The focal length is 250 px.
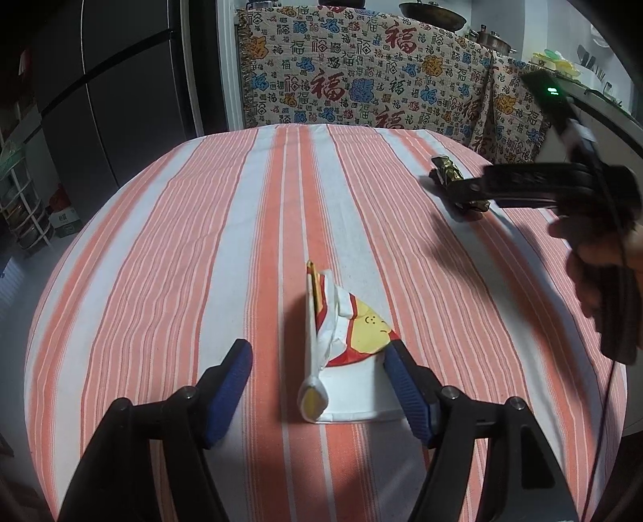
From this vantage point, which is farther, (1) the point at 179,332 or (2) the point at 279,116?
(2) the point at 279,116

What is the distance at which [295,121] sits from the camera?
2.538 feet

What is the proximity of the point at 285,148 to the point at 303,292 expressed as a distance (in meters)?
0.223

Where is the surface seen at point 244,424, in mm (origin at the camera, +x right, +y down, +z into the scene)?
(-34, 69, 97)

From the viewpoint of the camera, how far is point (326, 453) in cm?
9.0

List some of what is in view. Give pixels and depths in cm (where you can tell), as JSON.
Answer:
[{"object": "counter", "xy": [608, 115]}, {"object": "dark fridge", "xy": [121, 100]}, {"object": "gold wrapper", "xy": [444, 169], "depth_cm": 21.4}, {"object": "small rack", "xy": [24, 209]}, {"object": "patterned fabric", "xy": [362, 80], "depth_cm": 65.1}, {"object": "striped tablecloth", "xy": [193, 249], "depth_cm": 16.7}]

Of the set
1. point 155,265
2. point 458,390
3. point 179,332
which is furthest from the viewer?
point 155,265

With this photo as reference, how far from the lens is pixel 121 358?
10.9 cm

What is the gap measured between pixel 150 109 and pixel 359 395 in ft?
3.387

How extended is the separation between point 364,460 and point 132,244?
228 millimetres

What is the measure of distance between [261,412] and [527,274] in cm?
23.3

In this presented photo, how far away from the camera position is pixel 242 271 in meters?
0.155

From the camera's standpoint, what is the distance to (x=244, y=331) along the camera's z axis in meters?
0.129

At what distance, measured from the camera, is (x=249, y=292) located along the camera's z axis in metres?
0.145

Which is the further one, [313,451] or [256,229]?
[256,229]

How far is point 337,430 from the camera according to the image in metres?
0.097

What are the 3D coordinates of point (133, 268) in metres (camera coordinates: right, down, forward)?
(-0.144, -0.007, 0.154)

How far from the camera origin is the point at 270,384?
0.363ft
